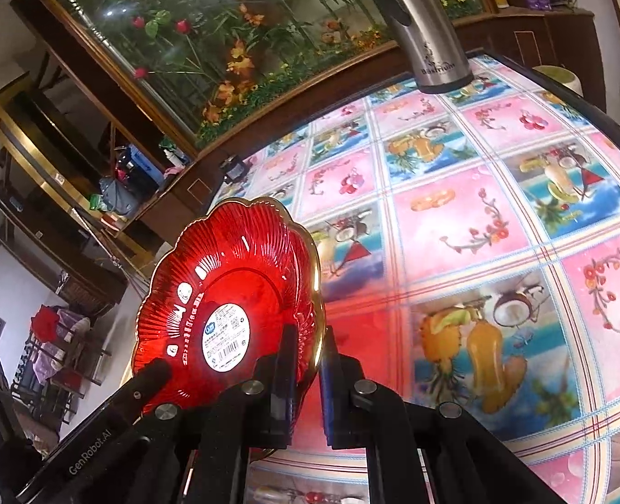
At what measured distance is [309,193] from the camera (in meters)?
0.448

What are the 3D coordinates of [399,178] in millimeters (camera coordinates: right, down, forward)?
(117, -96, 346)

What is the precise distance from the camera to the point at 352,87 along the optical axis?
115.7 centimetres

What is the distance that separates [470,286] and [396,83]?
0.568m

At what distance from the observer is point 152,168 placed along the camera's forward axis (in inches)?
61.70

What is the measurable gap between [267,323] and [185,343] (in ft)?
0.241

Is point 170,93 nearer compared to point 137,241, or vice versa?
point 170,93

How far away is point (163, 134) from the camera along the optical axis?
151.6 cm

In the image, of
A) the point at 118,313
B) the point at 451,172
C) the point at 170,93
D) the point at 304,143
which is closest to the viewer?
the point at 451,172

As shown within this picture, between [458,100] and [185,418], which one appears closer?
[185,418]

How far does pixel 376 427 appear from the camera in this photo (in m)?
0.060

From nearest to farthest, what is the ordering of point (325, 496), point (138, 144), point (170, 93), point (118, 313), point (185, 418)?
point (185, 418)
point (325, 496)
point (170, 93)
point (138, 144)
point (118, 313)

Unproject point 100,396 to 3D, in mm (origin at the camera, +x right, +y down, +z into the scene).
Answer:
(-2197, 1502, 2039)

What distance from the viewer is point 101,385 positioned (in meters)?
2.162

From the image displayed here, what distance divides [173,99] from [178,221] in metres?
0.780

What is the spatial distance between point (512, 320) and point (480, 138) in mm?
258

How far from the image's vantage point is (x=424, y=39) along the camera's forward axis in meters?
0.367

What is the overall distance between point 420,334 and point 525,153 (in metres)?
0.253

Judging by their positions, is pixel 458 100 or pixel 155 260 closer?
pixel 458 100

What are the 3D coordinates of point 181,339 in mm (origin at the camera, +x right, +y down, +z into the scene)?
(-92, 63, 179)

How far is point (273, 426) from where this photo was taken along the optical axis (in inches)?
2.64

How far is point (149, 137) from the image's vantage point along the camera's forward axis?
1.472m

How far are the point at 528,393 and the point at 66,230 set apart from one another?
5.030 metres
